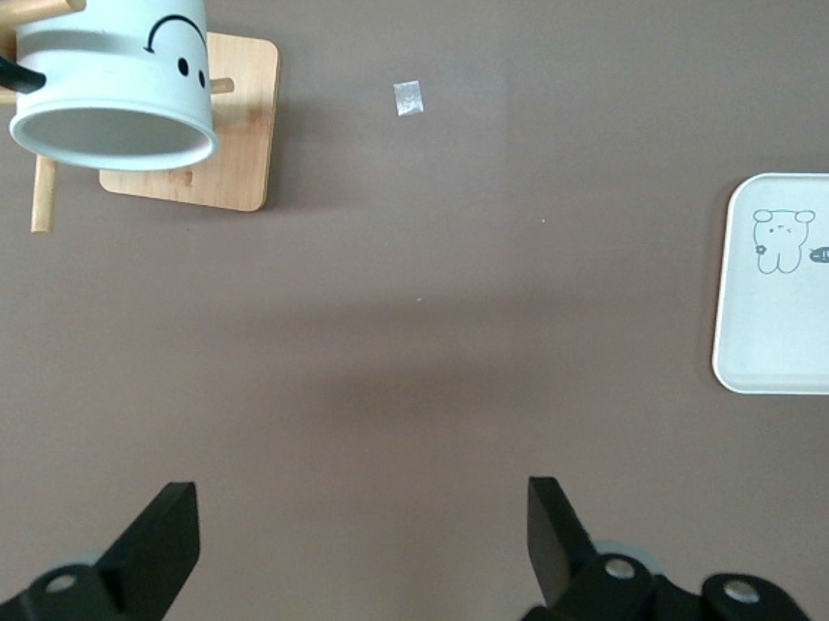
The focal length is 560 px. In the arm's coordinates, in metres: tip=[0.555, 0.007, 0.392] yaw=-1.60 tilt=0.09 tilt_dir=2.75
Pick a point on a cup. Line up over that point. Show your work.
Cup: pixel (110, 78)
Where the gripper would land: (404, 272)
Error right in the picture ≈ -0.122 m
Error up in the picture ≈ 0.138 m
Picture right, in the arm's axes = (cos(yaw), sin(yaw)) = (cos(-1.60), sin(-1.60)) = (-0.029, -1.000)
Picture up, in the arm's axes = (-sin(yaw), cos(yaw)) = (1.000, -0.029)
Move = error right × picture right + error up × picture up = -0.122 × (-0.029, -1.000) + 0.138 × (1.000, -0.029) = (0.142, 0.118) m
New position = tip + move = (0.555, 0.007) + (0.142, 0.118) = (0.697, 0.125) m
Distance to move = √(0.142² + 0.118²) = 0.185 m
Lined up already (within 0.02 m)? 0.185 ≥ 0.02, so no
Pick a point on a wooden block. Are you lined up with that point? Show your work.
Wooden block: pixel (228, 181)
Where the gripper would land: (404, 272)
Error right in the picture ≈ -0.166 m
Error up in the picture ≈ 0.093 m
Picture right, in the arm's axes = (cos(yaw), sin(yaw)) = (cos(-1.60), sin(-1.60)) = (-0.029, -1.000)
Picture up, in the arm's axes = (-sin(yaw), cos(yaw)) = (1.000, -0.029)
Move = error right × picture right + error up × picture up = -0.166 × (-0.029, -1.000) + 0.093 × (1.000, -0.029) = (0.098, 0.163) m
New position = tip + move = (0.555, 0.007) + (0.098, 0.163) = (0.653, 0.170) m
Distance to move = √(0.098² + 0.163²) = 0.190 m
Lined up (within 0.02 m)? 0.190 ≥ 0.02, so no
